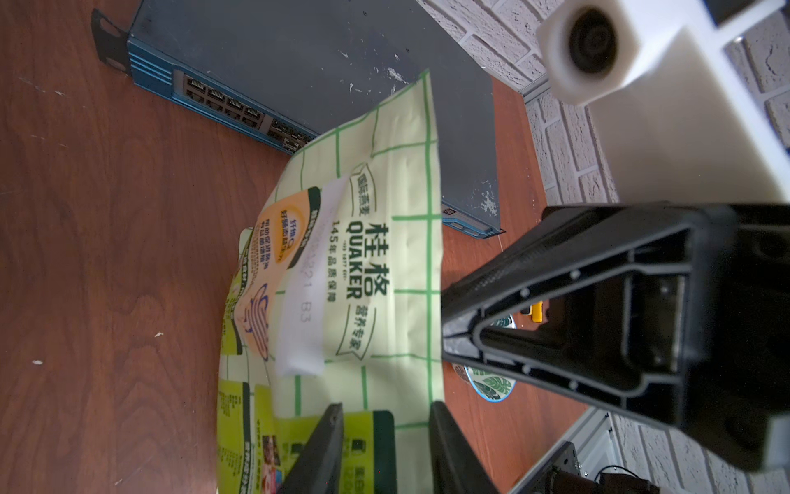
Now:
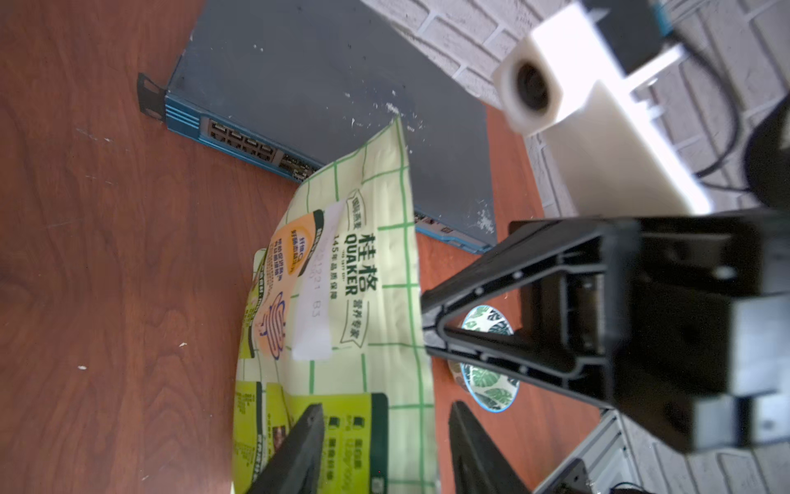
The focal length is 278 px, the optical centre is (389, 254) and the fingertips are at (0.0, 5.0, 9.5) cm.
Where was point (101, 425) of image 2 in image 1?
[63, 426]
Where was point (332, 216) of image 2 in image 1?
[331, 196]
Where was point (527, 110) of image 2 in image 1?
[579, 73]
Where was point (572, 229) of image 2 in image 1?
[649, 220]
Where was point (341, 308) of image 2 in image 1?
[340, 314]
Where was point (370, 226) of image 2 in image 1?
[381, 213]
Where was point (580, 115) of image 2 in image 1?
[647, 78]
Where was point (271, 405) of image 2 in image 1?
[260, 411]
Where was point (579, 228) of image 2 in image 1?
[659, 218]
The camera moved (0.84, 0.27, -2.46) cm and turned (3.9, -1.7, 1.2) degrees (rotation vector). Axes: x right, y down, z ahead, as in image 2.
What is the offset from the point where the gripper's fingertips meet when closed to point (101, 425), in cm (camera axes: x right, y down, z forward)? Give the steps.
Match in image 1: (63, 426)
Lens distortion: small
Corrected for the turn = (63, 426) rotated by (-3.9, 1.7, -1.2) degrees = (72, 454)
Disparity in x = 72 - 101 = -29 px
Pixels from centre = 72 - 389 = -317 px
Depth = (focal length × move right - pixels from centre × move ahead) / disparity = (278 × 0.84 - (-317) × (-2.46)) / (-29) = (233.52 - 779.82) / (-29) = -546.3 / (-29) = 18.8 cm
Right of the camera ≈ -19.6 cm
Down from the camera ≈ 10.9 cm
Offset = (right, down, depth) - fingertips = (-19.6, 10.9, 18.8) - (0.0, 5.0, 9.5) = (-19.6, 5.9, 9.3) cm
Would closing now pinch that exact spot? no
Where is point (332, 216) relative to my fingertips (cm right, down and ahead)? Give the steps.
Match in image 1: (331, 196)
Lens distortion: small
Corrected for the turn = (331, 196) rotated by (-3.9, 1.7, -1.2) degrees = (339, 217)
Disparity in x = 339 - 332 = 7 px, too small to triangulate
Depth ≈ 13.7 cm
Right of the camera ≈ -2.8 cm
Down from the camera ≈ -1.7 cm
Offset = (right, down, depth) - fingertips = (-2.8, -1.7, 13.7) - (0.0, 5.0, 9.5) = (-2.8, -6.7, 4.2) cm
Would closing now pinch that exact spot? no
